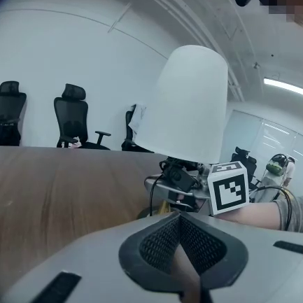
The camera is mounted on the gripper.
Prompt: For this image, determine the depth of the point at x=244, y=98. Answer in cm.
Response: 241.8 centimetres.

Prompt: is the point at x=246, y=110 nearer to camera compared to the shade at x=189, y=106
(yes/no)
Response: No.

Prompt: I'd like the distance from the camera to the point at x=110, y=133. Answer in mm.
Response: 1745 millimetres.

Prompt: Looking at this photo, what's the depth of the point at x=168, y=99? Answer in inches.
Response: 4.9 inches.

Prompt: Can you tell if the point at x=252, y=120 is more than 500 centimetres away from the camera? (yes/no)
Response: No.

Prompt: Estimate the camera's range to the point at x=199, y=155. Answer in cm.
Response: 11.6 centimetres.

